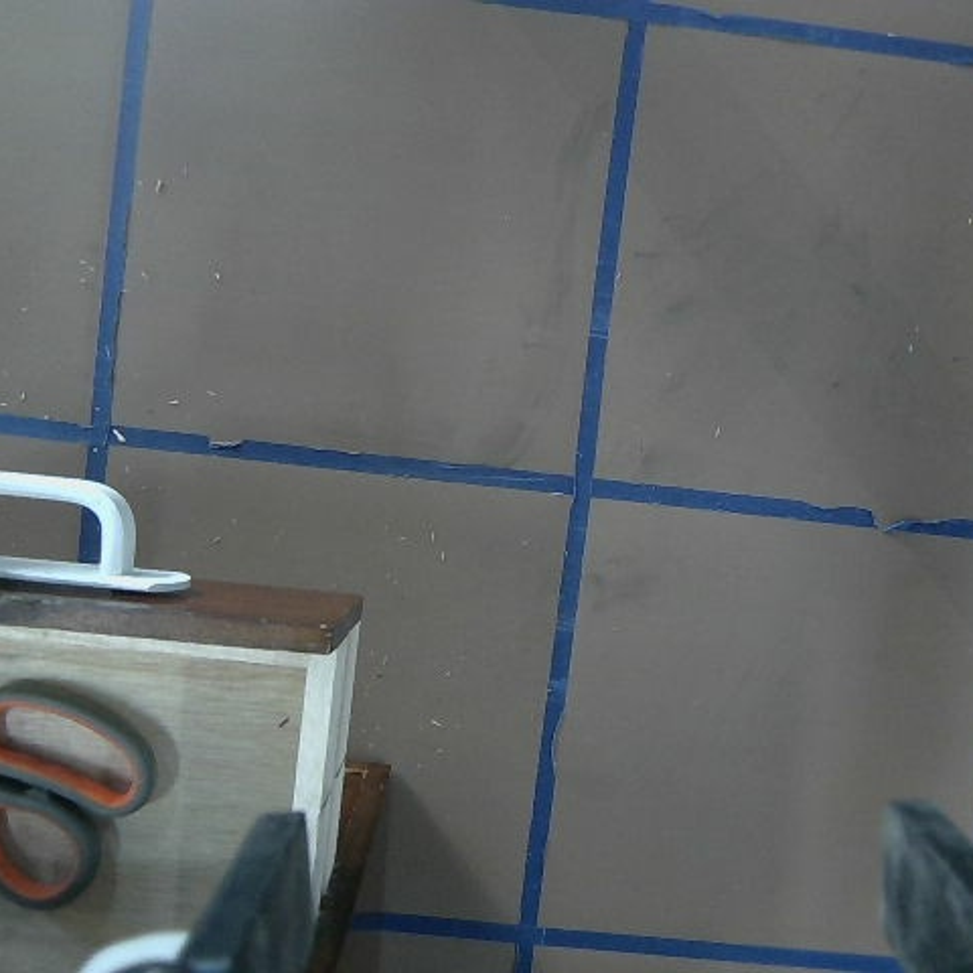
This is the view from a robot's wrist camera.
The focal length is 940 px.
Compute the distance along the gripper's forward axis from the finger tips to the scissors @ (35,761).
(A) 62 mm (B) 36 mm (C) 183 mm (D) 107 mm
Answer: (C) 183 mm
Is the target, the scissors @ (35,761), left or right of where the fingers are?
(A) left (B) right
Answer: (A) left
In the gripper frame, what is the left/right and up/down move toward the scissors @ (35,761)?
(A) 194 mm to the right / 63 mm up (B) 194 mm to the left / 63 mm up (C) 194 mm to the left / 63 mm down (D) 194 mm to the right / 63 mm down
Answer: (C) 194 mm to the left / 63 mm down
